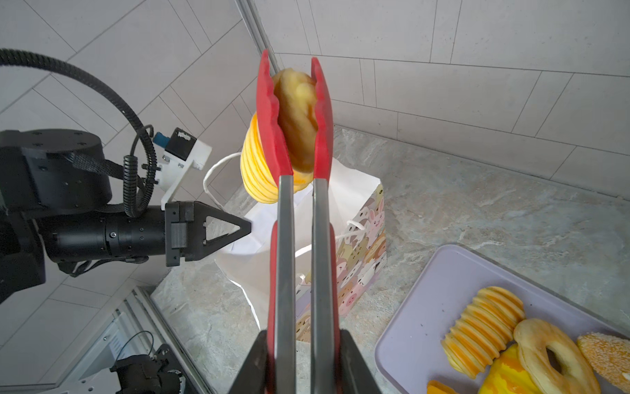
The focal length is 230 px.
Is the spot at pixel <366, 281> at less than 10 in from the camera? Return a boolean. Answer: False
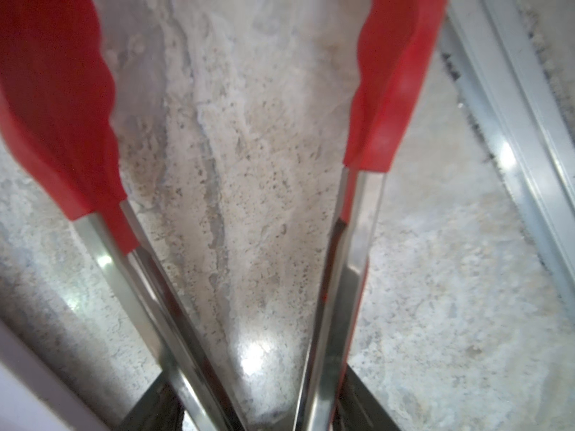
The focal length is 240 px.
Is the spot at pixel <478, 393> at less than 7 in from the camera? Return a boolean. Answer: True
